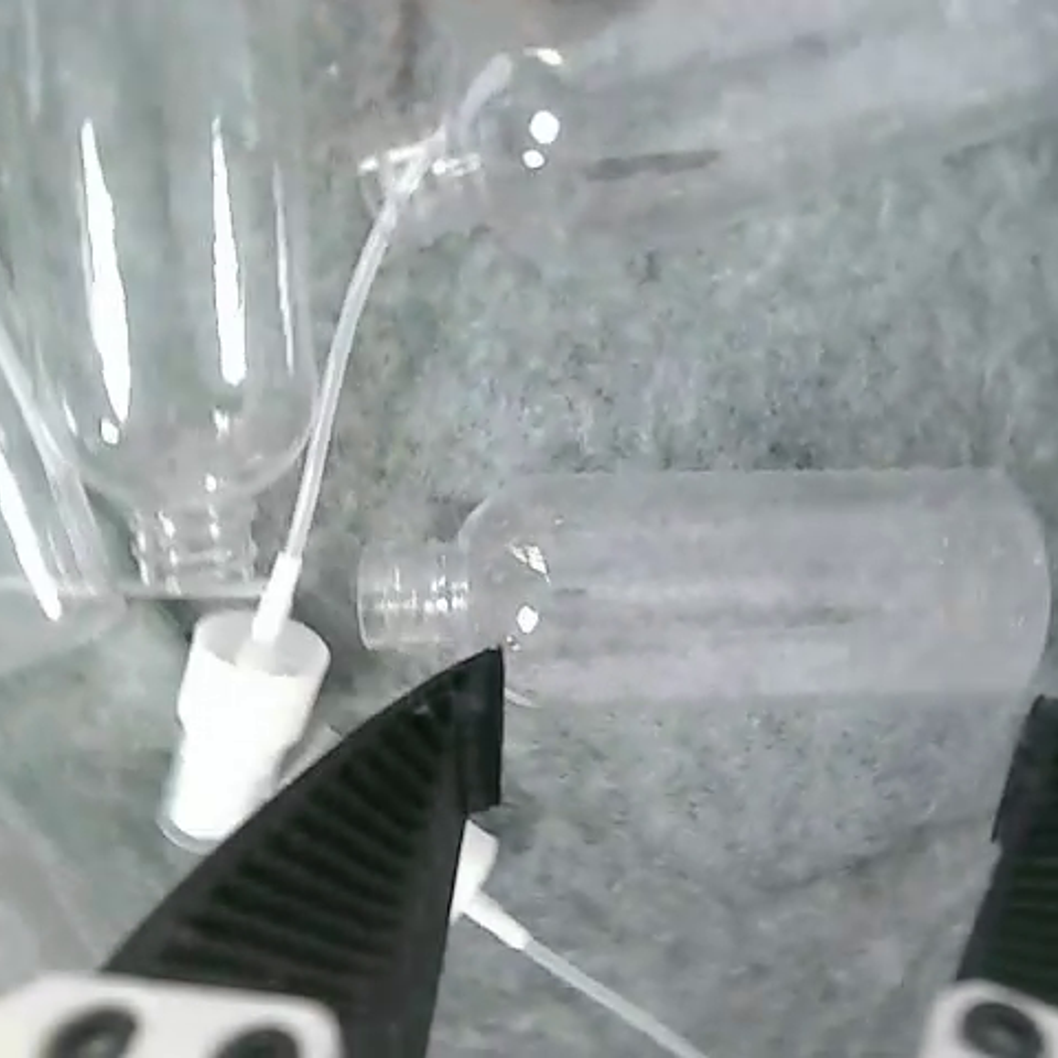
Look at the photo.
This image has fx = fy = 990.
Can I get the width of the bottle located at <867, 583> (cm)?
Approximately 4.6 centimetres.
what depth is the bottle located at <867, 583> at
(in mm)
Approximately 197 millimetres.
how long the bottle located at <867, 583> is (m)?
Approximately 0.136 metres.
